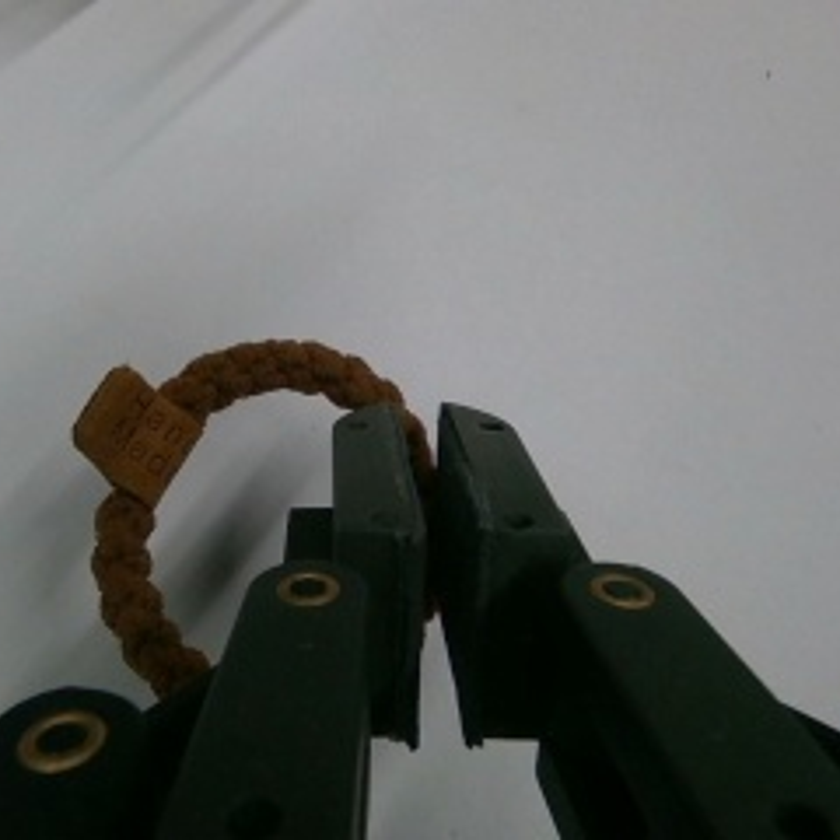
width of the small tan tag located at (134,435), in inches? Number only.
0.5
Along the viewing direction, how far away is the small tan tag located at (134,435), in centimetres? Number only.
9.5
